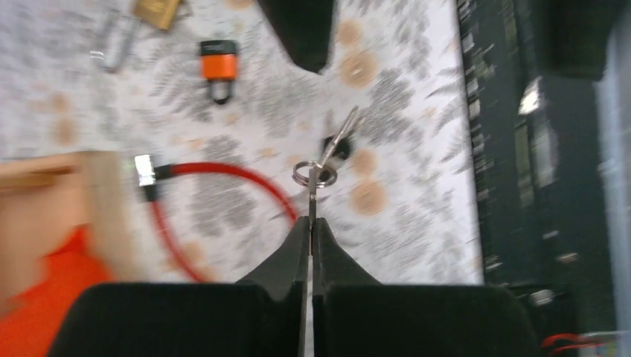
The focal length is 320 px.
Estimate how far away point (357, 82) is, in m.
0.363
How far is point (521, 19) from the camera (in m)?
0.325
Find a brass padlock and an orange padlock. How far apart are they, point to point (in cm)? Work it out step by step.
Brass padlock: pixel (154, 18), depth ≈ 39.3 cm
Orange padlock: pixel (217, 51), depth ≈ 36.7 cm
Offset in the image plane ≈ 10.2 cm
Depth offset = 39.3 - 36.7 = 2.6 cm
Straight-line distance = √(offset in the image plane² + depth offset²) = √(10.2² + 2.6²) = 10.5 cm
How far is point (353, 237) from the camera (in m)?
0.377
